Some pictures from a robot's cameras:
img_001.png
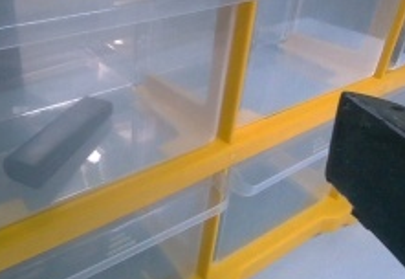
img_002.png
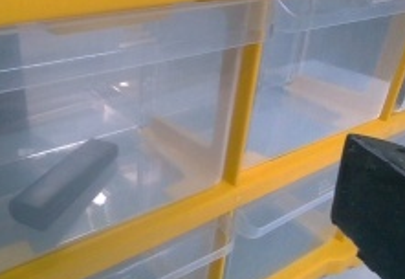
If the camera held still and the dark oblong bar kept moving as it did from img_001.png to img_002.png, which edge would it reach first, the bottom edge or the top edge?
the bottom edge
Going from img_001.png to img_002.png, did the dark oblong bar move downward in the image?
yes
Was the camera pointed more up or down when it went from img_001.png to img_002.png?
up
